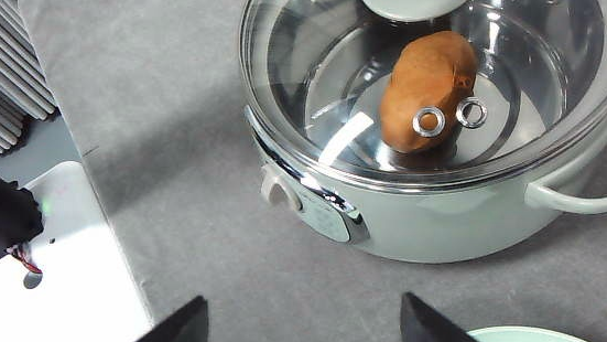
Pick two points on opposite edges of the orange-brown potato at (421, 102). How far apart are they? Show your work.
True span ≈ 9.0 cm
Opposite edges: (398, 150), (456, 33)
Apparent span = √((456 − 398)² + (150 − 33)²) = 131 px
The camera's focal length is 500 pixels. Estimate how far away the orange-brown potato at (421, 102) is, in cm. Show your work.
Distance = focal length × true span / apparent span = 500 × 9.0 / 131 = 34.4 cm
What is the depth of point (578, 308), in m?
0.34
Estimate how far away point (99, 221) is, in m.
0.47
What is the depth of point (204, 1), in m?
0.56
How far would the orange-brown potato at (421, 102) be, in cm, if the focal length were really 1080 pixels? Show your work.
Distance = focal length × true span / apparent span = 1080 × 9.0 / 131 = 74.2 cm
